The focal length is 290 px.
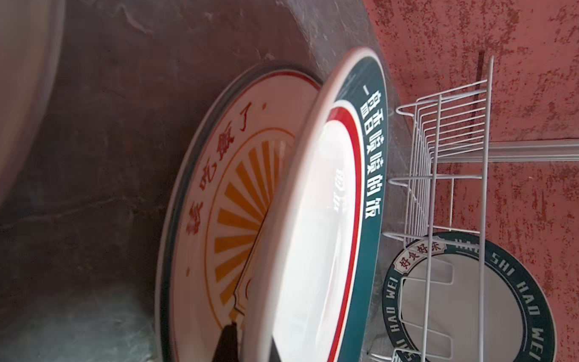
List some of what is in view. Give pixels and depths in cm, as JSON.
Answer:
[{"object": "sunburst plate", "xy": [237, 206], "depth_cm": 15.1}]

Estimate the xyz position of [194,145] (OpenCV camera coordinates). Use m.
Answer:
(-0.035, -0.012, 0.100)

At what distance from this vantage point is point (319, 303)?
0.650 feet

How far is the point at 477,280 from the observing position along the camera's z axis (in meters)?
0.387

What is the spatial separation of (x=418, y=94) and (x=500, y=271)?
12.07 inches

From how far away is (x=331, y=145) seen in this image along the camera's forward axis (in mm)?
174

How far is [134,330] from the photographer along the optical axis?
106mm

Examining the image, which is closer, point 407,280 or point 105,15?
point 105,15

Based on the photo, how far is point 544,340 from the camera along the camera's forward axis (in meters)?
0.326

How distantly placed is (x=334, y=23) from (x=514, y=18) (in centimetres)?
25.1

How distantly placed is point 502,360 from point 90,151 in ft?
1.424

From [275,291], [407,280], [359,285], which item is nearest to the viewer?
[275,291]

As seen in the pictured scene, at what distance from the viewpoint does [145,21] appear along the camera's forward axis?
0.106 m

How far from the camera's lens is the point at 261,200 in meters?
0.169

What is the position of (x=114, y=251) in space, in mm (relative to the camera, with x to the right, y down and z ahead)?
(-65, 24, 98)

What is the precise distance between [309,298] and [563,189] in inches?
28.11

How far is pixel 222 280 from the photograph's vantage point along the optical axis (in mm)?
142

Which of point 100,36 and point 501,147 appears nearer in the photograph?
point 100,36
